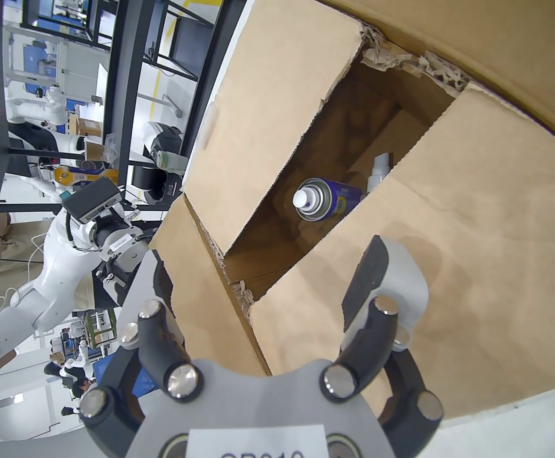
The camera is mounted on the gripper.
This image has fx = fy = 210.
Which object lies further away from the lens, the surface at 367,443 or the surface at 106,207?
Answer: the surface at 106,207
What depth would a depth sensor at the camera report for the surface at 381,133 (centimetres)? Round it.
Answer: 24 centimetres
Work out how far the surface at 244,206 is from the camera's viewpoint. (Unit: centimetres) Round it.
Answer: 19 centimetres
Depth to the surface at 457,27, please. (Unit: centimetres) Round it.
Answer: 7 centimetres
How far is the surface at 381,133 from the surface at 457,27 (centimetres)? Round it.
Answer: 17 centimetres
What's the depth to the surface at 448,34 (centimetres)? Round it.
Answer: 8 centimetres
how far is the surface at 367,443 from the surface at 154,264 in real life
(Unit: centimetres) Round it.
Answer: 10 centimetres
